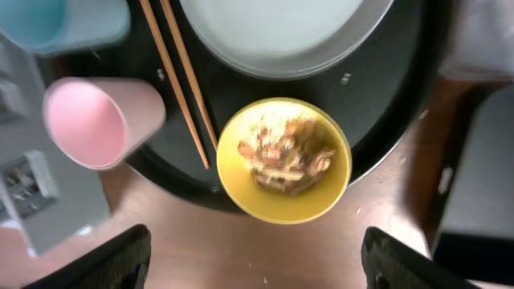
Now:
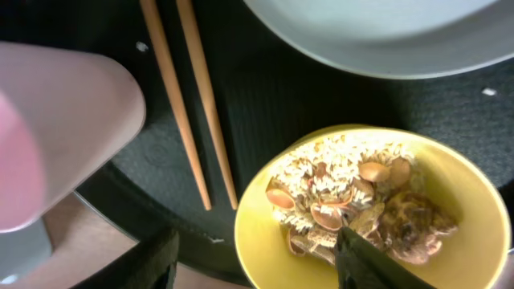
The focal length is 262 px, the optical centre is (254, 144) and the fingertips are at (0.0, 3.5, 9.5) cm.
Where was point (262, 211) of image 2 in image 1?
[235, 159]
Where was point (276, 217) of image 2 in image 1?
[246, 165]
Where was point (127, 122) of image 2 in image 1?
[156, 116]
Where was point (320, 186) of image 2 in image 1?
[265, 142]
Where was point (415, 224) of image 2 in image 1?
[311, 152]
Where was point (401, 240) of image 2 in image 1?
[304, 161]
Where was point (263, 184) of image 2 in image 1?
[235, 144]
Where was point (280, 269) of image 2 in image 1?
[253, 195]
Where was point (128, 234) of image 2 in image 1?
[162, 189]
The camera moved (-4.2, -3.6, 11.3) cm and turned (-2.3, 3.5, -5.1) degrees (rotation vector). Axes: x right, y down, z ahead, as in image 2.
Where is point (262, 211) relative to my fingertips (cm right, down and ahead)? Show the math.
In image 1: (235, 159)
Lens distortion: small
With the camera's turn undone = (235, 159) rotated by (2.3, -3.5, 5.1) degrees = (218, 146)
Parallax in y = 146 − 211 = -65 px
Pixels from centre = 146 − 144 = 2 px
Depth = (focal length × move down − pixels from centre × move ahead) ÷ parallax = (262 × (-3.6) − 2 × 11.3) ÷ (-65) = (-943.2 − 22.6) ÷ (-65) = -965.8 ÷ (-65) = 14.9 cm
Right of the camera = (x − centre x) × depth ÷ focal length = (262 − 254) × 14.9 ÷ 262 = 0.5 cm
Down from the camera = (y − centre y) × depth ÷ focal length = (211 − 144) × 14.9 ÷ 262 = 3.8 cm
Offset = (right, down, depth) − fingertips = (0.5, 3.8, 14.9) − (0.0, 3.5, 9.5) = (0.5, 0.3, 5.4) cm
Would closing now pinch that exact spot? no
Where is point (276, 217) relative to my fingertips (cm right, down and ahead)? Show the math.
In image 1: (246, 165)
Lens distortion: small
With the camera's turn undone = (246, 165) rotated by (2.3, -3.5, 5.1) degrees = (229, 153)
Parallax in y = 153 − 217 = -64 px
Pixels from centre = 153 − 144 = 9 px
Depth = (focal length × move down − pixels from centre × move ahead) ÷ parallax = (262 × (-3.6) − 9 × 11.3) ÷ (-64) = (-943.2 − 101.7) ÷ (-64) = -1044.9 ÷ (-64) = 16.3 cm
Right of the camera = (x − centre x) × depth ÷ focal length = (276 − 254) × 16.3 ÷ 262 = 1.4 cm
Down from the camera = (y − centre y) × depth ÷ focal length = (217 − 144) × 16.3 ÷ 262 = 4.5 cm
Offset = (right, down, depth) − fingertips = (1.4, 4.5, 16.3) − (0.0, 3.5, 9.5) = (1.4, 1.0, 6.8) cm
Would closing now pinch that exact spot? no
